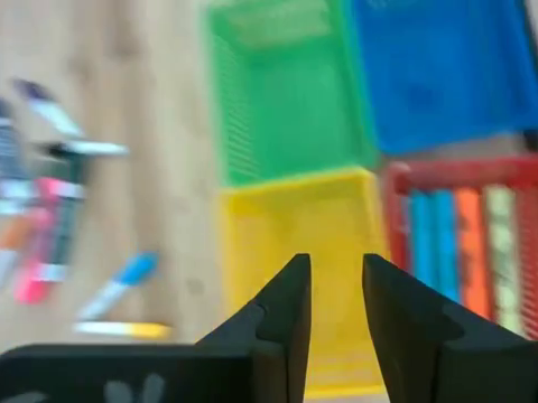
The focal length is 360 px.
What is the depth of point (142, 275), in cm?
33.5
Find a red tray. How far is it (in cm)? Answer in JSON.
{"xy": [528, 172], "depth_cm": 25.8}
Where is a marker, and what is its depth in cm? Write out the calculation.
Position in the image: (139, 269)
Endpoints: (84, 320), (156, 253)
Span in the image = √((156 − 84)² + (320 − 253)²) = 98 px
Physical span ≈ 9.4 cm
Distance = focal length × physical span / span in the image = 360 × 9.4 / 98 = 34.5 cm
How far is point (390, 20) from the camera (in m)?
0.32
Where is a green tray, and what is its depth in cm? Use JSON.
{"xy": [294, 123], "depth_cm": 32.9}
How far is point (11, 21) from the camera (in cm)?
38.4
